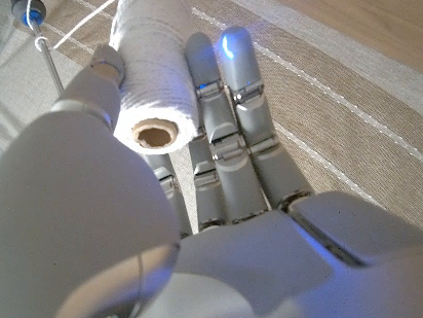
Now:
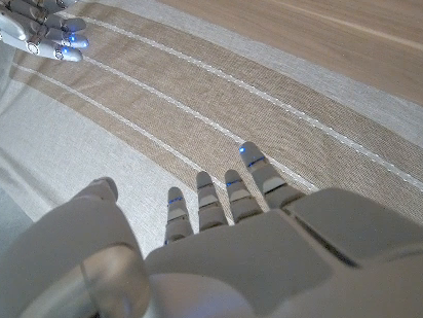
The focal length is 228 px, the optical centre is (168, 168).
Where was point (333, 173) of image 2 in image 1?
[352, 152]
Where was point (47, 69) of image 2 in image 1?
[56, 20]
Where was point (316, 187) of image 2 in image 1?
[333, 166]
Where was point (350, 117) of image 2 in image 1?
[378, 96]
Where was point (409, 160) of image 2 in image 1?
out of view
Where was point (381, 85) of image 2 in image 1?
[416, 64]
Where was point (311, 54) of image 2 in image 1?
[347, 23]
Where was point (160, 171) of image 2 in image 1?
hidden
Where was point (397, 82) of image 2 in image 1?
out of view
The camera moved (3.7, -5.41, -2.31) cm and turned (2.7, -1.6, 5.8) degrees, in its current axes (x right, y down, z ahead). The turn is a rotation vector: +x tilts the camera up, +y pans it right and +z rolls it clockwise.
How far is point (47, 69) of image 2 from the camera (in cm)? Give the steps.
Match in image 1: (56, 20)
Lens distortion: small, but non-square pixels can throw off triangulation
Depth by eye ≈ 83.4 cm
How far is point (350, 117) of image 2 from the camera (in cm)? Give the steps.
Match in image 1: (378, 96)
Lens distortion: small, but non-square pixels can throw off triangulation
Depth by eye ≈ 46.1 cm
